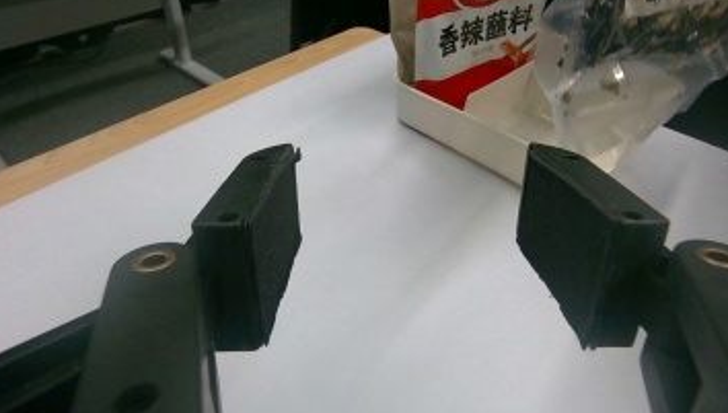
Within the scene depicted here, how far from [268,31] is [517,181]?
2.07m

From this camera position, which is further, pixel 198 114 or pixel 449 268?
pixel 198 114

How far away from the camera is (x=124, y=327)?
62mm

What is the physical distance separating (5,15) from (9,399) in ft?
5.75

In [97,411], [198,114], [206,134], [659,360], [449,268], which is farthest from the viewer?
[198,114]

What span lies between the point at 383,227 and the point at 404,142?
12.1cm

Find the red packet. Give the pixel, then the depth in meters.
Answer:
[476,19], 0.399 meters

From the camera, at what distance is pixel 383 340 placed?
0.29 m

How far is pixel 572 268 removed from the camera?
0.296 feet

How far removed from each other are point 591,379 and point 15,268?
38.7cm

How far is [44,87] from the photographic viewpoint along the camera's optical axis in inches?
66.47

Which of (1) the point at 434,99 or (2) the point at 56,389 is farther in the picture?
(1) the point at 434,99

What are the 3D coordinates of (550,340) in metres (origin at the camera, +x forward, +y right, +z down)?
(0.293, 0.124, 0.089)

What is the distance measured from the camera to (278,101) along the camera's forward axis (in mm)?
490

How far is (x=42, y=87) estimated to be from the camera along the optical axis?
5.538 ft

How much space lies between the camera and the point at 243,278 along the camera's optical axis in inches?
3.16

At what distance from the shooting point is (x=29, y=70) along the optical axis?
1770mm

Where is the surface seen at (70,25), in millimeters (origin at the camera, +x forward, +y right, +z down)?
(1516, -980, -607)
